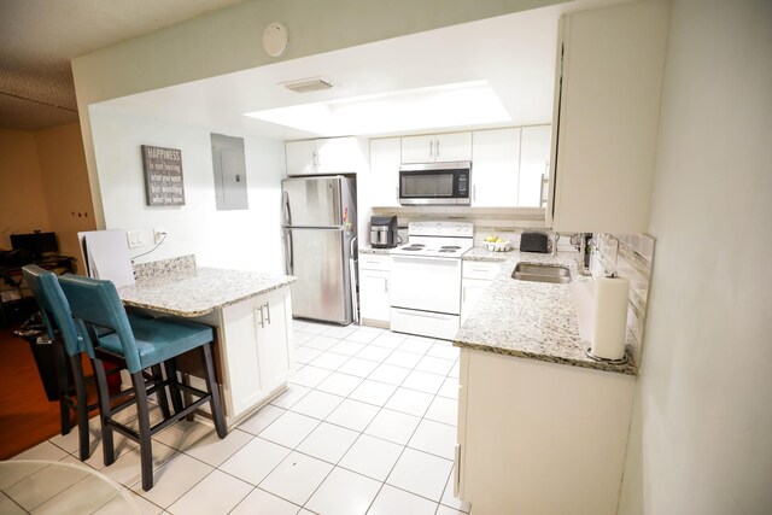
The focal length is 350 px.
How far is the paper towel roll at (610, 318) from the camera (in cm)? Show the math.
Edges: (613, 276), (607, 360)
Real size ≈ 29.6 cm
Size in the image = √((613 − 607)² + (360 − 276)²) = 84 px
Distance from the camera = focal length × real size ÷ size in the image = 350 × 29.6 ÷ 84 = 123.3 cm
